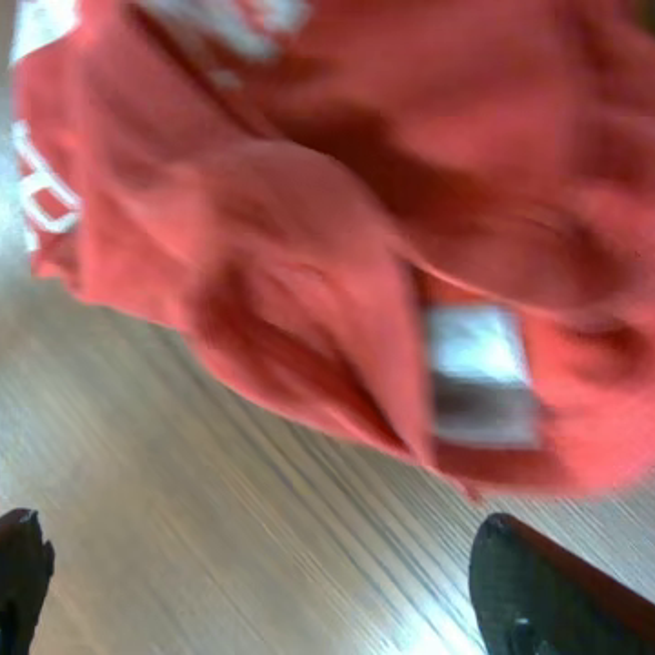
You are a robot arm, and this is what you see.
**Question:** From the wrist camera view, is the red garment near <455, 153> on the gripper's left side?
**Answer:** No.

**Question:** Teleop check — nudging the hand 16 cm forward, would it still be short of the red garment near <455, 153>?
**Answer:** No.

